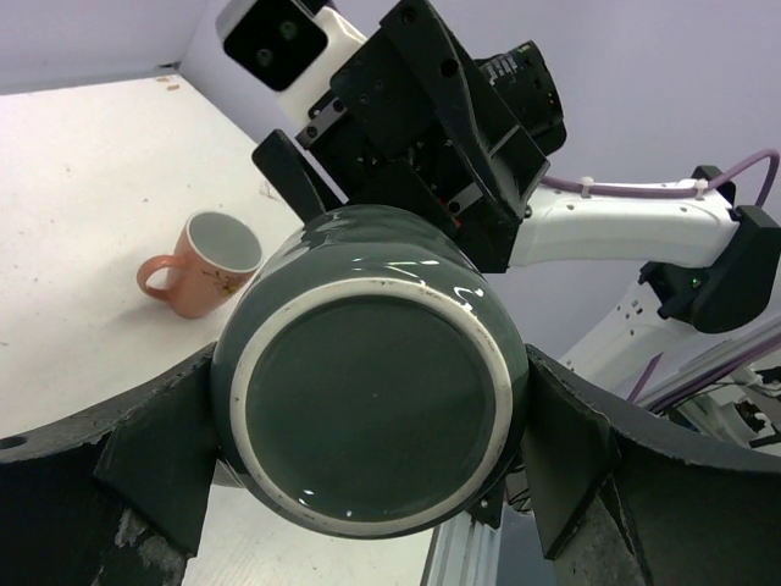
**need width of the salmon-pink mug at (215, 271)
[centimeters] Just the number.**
7

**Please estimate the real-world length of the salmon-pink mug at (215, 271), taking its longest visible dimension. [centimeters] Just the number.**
11

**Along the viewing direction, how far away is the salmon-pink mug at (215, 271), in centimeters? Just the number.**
45

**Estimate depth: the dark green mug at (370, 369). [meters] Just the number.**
0.11

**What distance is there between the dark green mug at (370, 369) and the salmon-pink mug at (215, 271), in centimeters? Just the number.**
38

